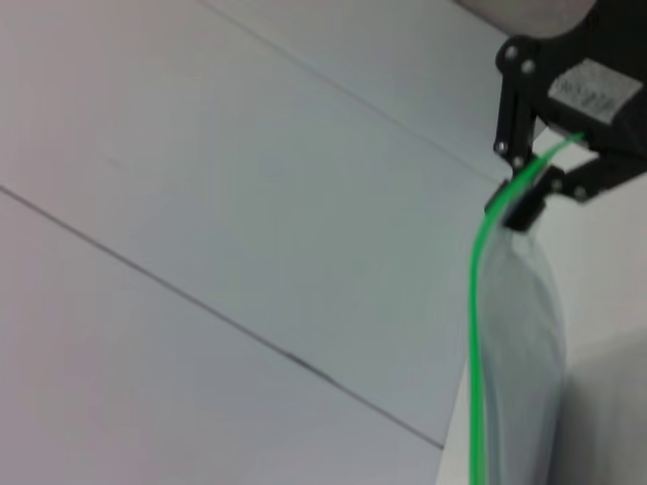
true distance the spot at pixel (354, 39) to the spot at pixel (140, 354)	20.6 inches.
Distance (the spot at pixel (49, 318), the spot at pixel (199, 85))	12.4 inches.
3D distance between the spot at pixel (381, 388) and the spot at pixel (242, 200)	9.4 inches.
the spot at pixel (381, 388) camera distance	23.8 inches.
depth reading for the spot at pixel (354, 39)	33.1 inches.
